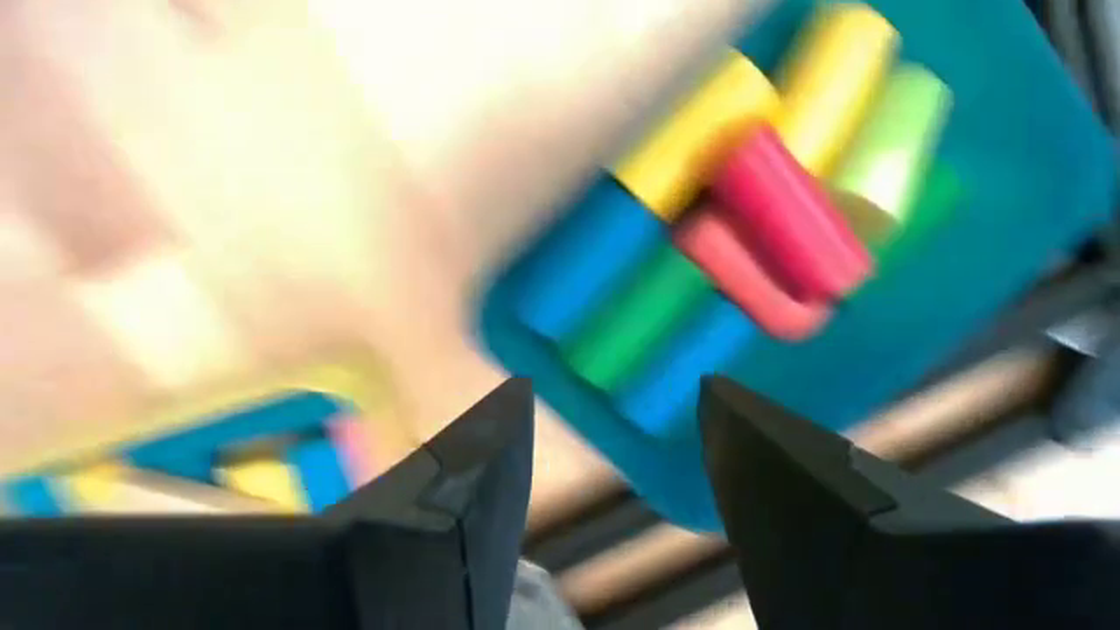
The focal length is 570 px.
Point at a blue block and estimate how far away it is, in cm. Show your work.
Location: (592, 247)
Opposite edges: (522, 321), (638, 201)
Size in pixels = sqrt((638 - 522)^2 + (321 - 201)^2) = 167 px
Actual size ≈ 6.1 cm
Depth = focal length * actual size / size in pixels = 570 * 6.1 / 167 = 20.8 cm
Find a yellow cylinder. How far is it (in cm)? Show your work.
Location: (833, 70)
Opposite edges: (787, 59), (869, 106)
Size in pixels = sqrt((869 - 787)^2 + (106 - 59)^2) = 95 px
Actual size ≈ 3.4 cm
Depth = focal length * actual size / size in pixels = 570 * 3.4 / 95 = 20.4 cm
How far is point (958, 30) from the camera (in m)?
0.178
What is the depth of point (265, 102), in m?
0.214
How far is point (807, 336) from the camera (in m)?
0.226
